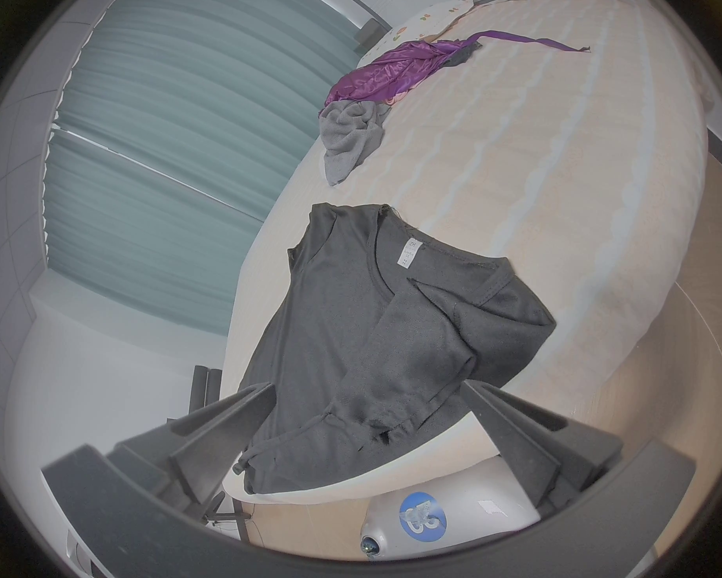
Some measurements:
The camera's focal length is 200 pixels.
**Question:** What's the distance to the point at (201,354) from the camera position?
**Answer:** about 201.0 centimetres

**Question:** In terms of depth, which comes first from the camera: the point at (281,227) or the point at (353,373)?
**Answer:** the point at (353,373)

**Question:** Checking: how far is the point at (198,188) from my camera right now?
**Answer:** about 122.9 centimetres

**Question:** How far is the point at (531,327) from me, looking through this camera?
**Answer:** about 10.1 centimetres

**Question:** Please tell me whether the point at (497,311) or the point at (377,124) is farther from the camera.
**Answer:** the point at (377,124)

